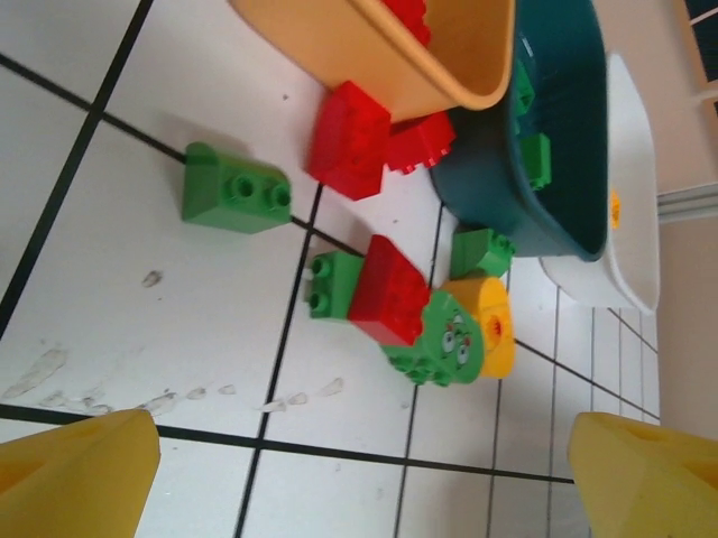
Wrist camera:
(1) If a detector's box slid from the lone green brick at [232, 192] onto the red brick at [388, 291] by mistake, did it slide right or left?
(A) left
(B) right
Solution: (B)
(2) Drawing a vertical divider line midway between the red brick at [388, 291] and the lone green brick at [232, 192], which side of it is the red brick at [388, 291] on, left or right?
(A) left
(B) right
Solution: (B)
